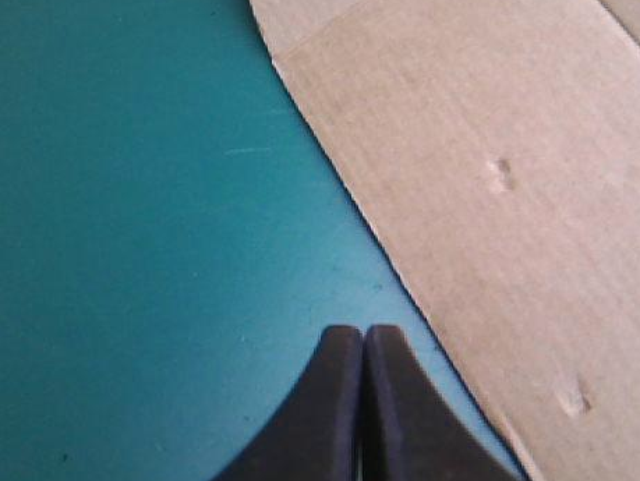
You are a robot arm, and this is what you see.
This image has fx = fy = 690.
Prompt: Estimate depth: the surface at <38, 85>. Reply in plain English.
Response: The camera is separated from the surface at <38, 85> by 9.7 inches.

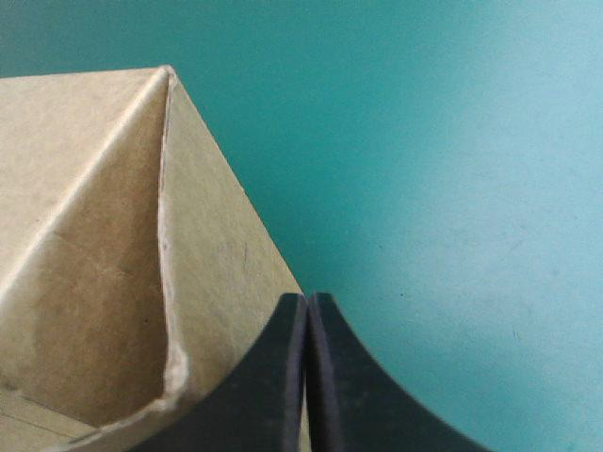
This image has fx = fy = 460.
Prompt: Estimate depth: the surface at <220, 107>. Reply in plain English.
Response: The camera is separated from the surface at <220, 107> by 13.7 inches.

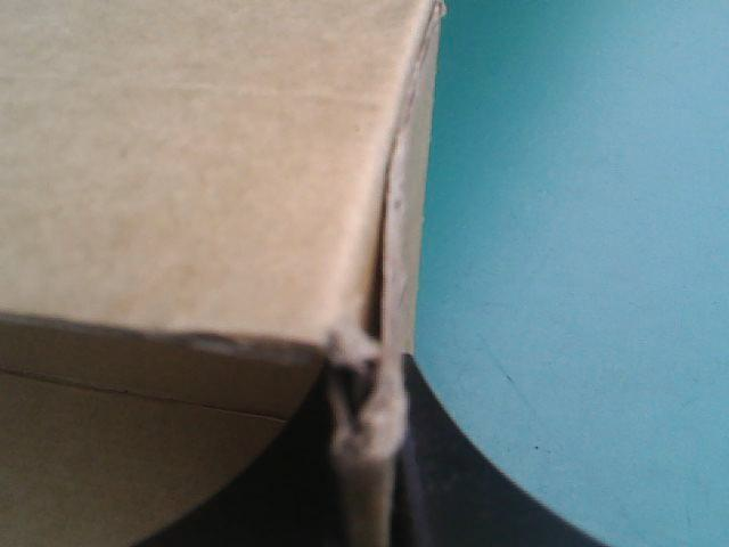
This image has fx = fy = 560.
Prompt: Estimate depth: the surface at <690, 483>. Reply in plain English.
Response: The camera is separated from the surface at <690, 483> by 8.8 inches.

